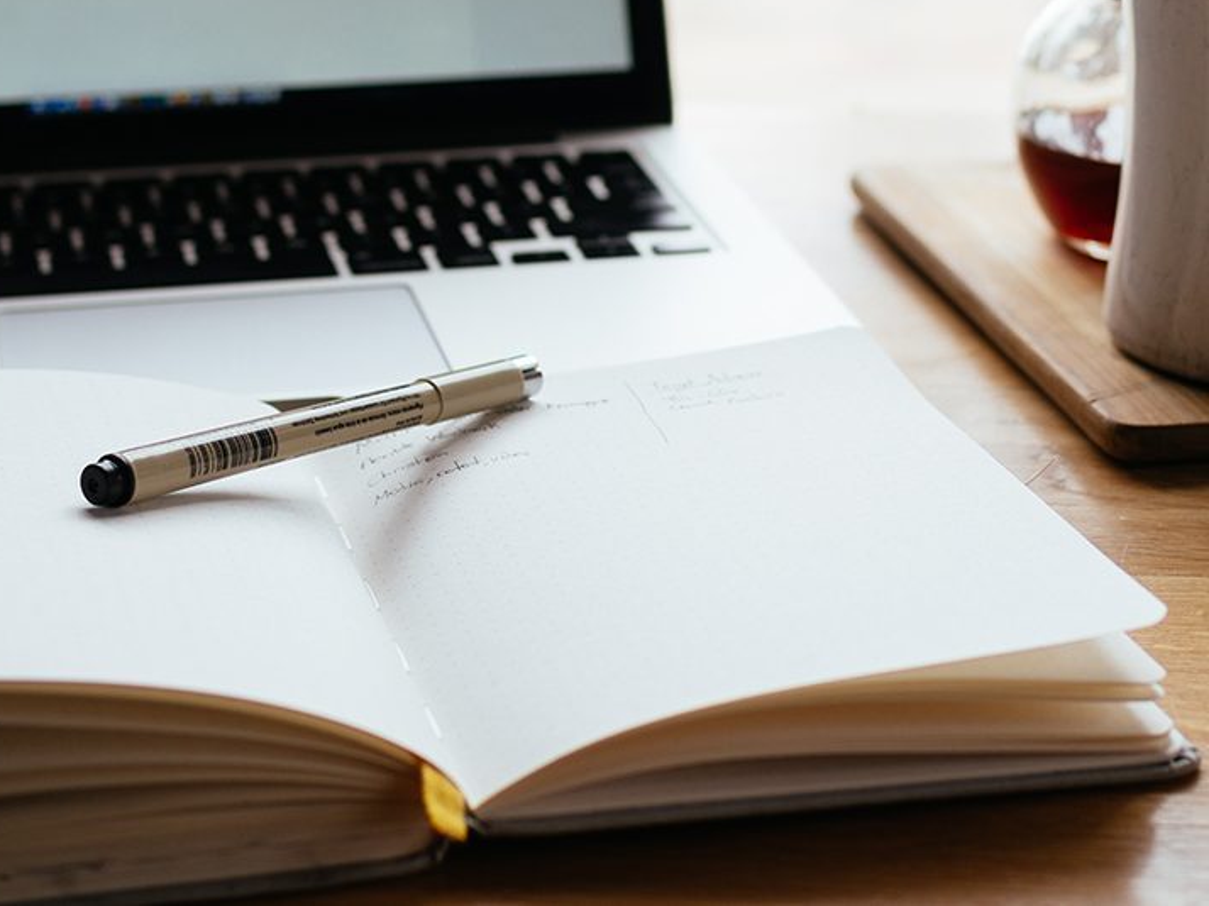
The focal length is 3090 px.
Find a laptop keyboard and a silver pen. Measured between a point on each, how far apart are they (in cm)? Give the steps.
Laptop keyboard: pixel (163, 227), depth: about 81.4 cm
Silver pen: pixel (303, 430), depth: about 64.3 cm
Gap across the image: about 5.7 cm
Depth gap = 81.4 - 64.3 = 17.1 cm
Distance = sqrt(gap across the image^2 + depth gap^2) = sqrt(5.7^2 + 17.1^2) = 18.0 cm
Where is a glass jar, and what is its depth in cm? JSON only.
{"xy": [1076, 114], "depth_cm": 78.5}
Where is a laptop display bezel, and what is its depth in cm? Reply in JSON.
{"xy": [126, 127], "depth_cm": 85.8}
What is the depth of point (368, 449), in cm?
66.1
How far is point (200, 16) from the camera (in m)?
0.862
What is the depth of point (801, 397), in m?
0.667
